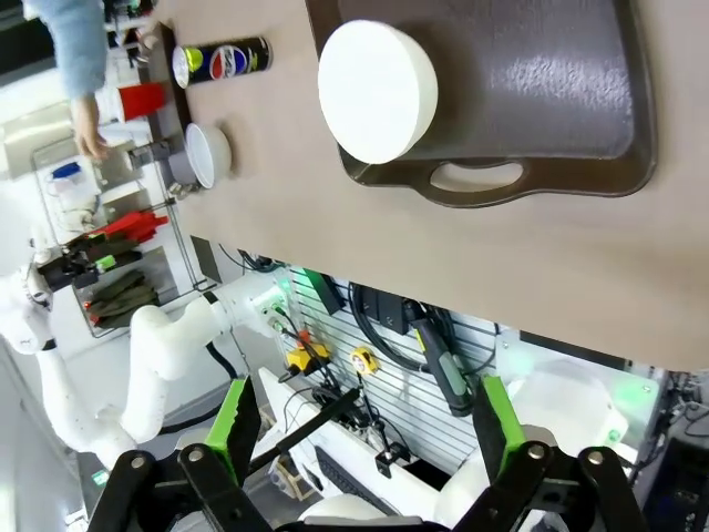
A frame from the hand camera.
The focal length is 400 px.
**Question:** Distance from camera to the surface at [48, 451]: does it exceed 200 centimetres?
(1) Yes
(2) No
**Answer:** (1)

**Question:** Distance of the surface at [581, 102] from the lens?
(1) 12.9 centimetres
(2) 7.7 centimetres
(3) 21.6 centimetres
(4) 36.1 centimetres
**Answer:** (3)

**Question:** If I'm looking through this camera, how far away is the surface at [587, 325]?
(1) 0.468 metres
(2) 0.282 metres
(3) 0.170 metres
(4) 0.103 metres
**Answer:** (2)

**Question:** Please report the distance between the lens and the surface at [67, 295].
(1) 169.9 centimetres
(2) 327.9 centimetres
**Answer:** (2)

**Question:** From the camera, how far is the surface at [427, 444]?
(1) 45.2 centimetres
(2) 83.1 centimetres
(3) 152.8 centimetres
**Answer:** (2)

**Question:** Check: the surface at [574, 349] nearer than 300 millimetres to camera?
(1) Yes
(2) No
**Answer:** (2)

